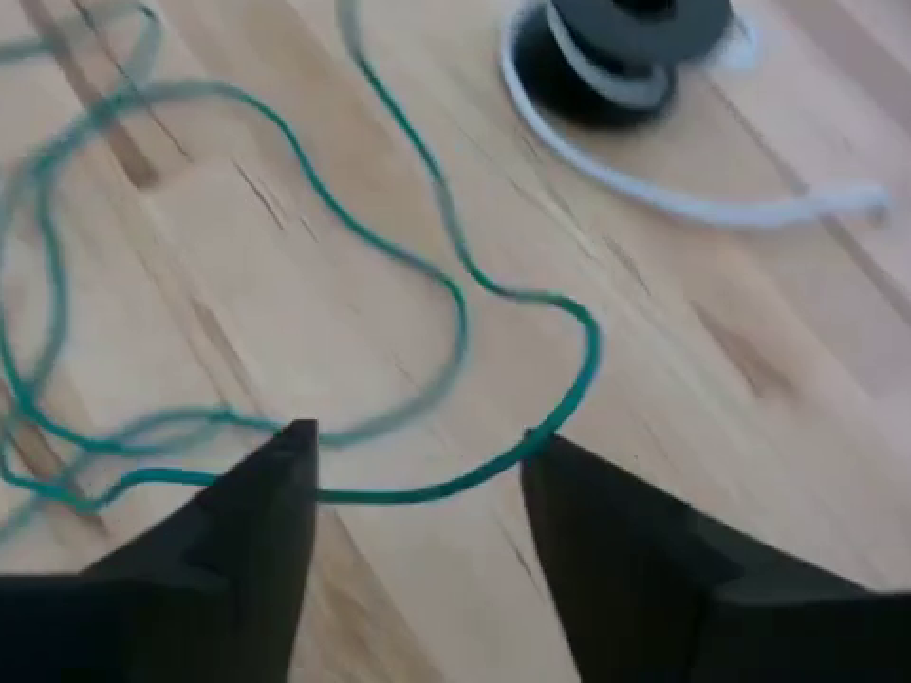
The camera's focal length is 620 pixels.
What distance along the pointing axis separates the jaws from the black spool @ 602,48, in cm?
Approx. 12.7 cm.

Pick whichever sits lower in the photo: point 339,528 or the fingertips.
In the photo, point 339,528 appears lower than the fingertips.

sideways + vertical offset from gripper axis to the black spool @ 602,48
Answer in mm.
It's 66 mm right and 77 mm up in the gripper's frame.

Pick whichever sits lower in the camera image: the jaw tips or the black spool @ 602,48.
The jaw tips are lower in the camera image.

